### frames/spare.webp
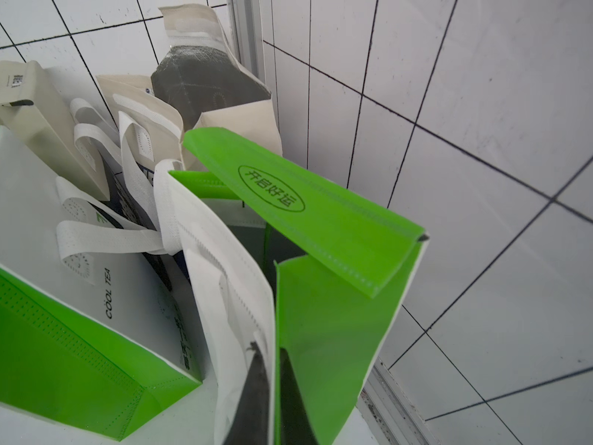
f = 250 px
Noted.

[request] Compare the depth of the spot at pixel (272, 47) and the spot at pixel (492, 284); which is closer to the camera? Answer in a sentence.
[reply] Weighing the spot at pixel (272, 47) against the spot at pixel (492, 284) for camera distance, the nearer is the spot at pixel (492, 284).
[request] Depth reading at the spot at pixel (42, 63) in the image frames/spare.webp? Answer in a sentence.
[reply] The camera is separated from the spot at pixel (42, 63) in the image frames/spare.webp by 0.250 metres.
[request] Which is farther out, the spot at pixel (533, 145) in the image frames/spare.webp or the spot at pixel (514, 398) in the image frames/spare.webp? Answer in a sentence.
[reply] Comparing the spot at pixel (514, 398) in the image frames/spare.webp and the spot at pixel (533, 145) in the image frames/spare.webp, the more distant object is the spot at pixel (514, 398) in the image frames/spare.webp.
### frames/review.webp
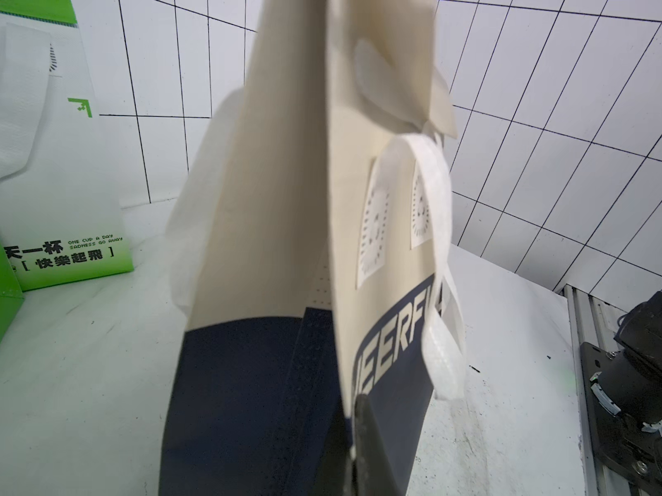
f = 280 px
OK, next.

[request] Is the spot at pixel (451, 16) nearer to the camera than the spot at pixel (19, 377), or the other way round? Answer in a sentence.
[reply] Comparing the spot at pixel (19, 377) with the spot at pixel (451, 16), the nearer to the camera is the spot at pixel (19, 377).
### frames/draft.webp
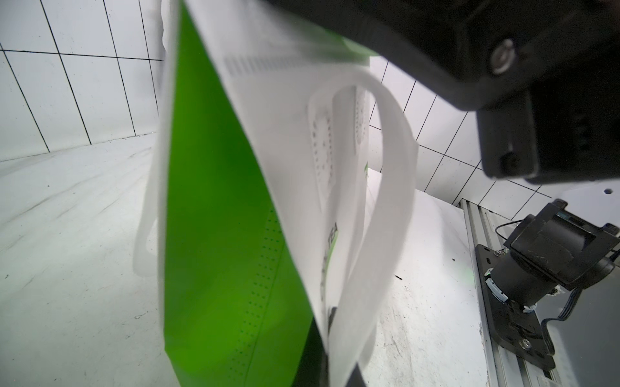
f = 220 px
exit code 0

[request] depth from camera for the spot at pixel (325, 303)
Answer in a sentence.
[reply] The spot at pixel (325, 303) appears at a camera distance of 0.081 metres.
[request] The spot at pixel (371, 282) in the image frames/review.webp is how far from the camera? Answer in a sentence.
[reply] Looking through the camera, the spot at pixel (371, 282) in the image frames/review.webp is about 0.091 metres away.
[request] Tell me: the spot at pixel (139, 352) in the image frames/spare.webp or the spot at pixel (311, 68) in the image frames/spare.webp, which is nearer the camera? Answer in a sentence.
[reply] Depth-wise, of the spot at pixel (139, 352) in the image frames/spare.webp and the spot at pixel (311, 68) in the image frames/spare.webp, the nearer is the spot at pixel (139, 352) in the image frames/spare.webp.
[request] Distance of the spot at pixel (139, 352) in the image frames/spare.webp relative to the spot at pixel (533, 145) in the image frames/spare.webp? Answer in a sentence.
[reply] The Euclidean distance from the spot at pixel (533, 145) in the image frames/spare.webp to the spot at pixel (139, 352) in the image frames/spare.webp measures 0.318 metres.
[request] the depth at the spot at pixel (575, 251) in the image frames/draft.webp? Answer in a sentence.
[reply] The depth of the spot at pixel (575, 251) in the image frames/draft.webp is 0.254 metres.
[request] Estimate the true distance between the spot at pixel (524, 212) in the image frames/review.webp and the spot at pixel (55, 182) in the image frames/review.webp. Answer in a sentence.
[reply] The direct distance between the spot at pixel (524, 212) in the image frames/review.webp and the spot at pixel (55, 182) in the image frames/review.webp works out to 0.756 metres.
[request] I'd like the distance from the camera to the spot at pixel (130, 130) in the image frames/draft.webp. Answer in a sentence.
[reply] The spot at pixel (130, 130) in the image frames/draft.webp has a depth from the camera of 0.493 metres.
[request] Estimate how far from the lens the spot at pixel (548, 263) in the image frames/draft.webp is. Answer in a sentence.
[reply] Measured from the camera, the spot at pixel (548, 263) in the image frames/draft.webp is 0.272 metres away.
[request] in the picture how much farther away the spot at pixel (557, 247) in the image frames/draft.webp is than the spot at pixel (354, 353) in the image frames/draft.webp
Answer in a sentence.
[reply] Measured from the camera, the spot at pixel (557, 247) in the image frames/draft.webp sits behind the spot at pixel (354, 353) in the image frames/draft.webp by 0.195 metres.
